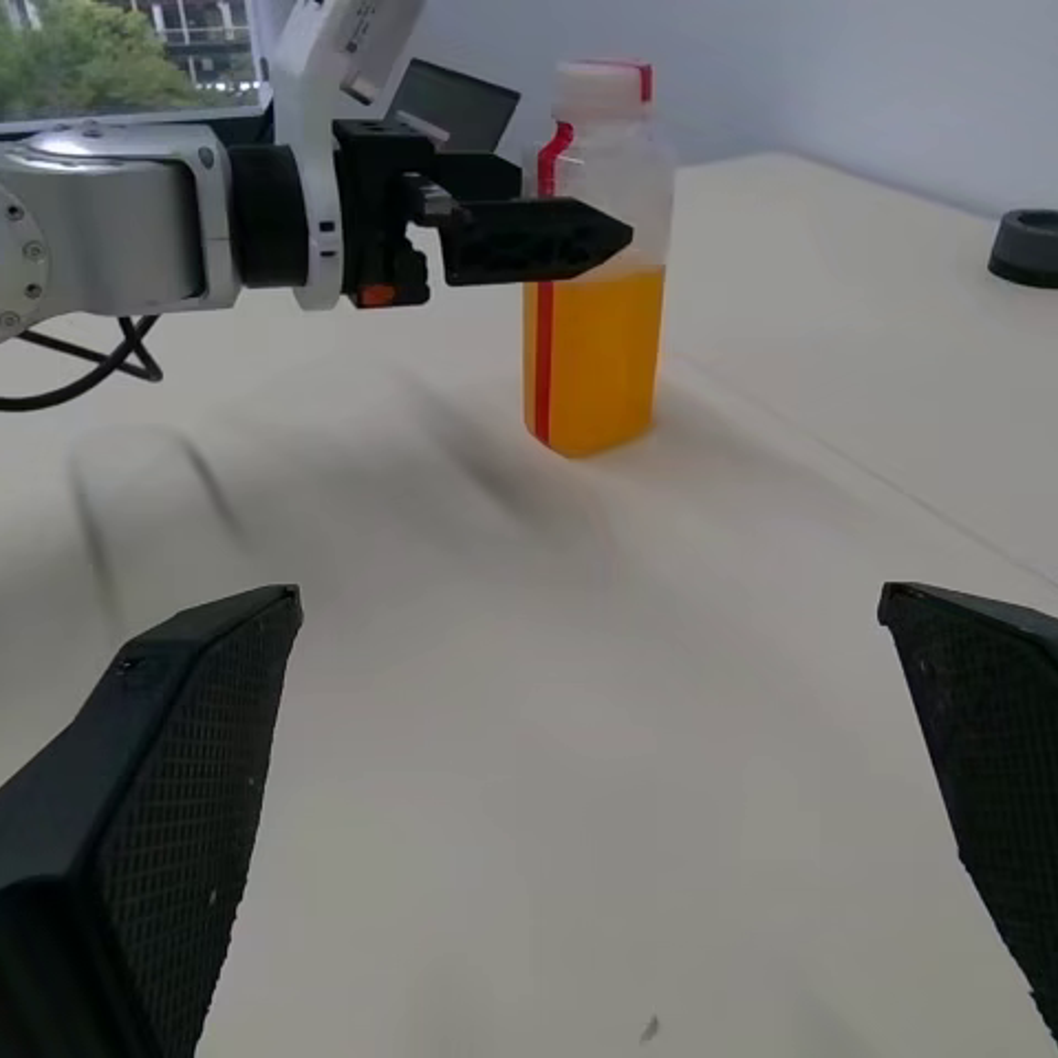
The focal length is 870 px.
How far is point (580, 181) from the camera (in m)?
0.342
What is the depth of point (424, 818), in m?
0.239
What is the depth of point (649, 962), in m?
0.204
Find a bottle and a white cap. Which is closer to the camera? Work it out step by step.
Bottle: at (591, 325), depth ≈ 37.7 cm
White cap: at (596, 87), depth ≈ 33.3 cm
Comparison: 33.3 < 37.7
Closer to the camera: white cap
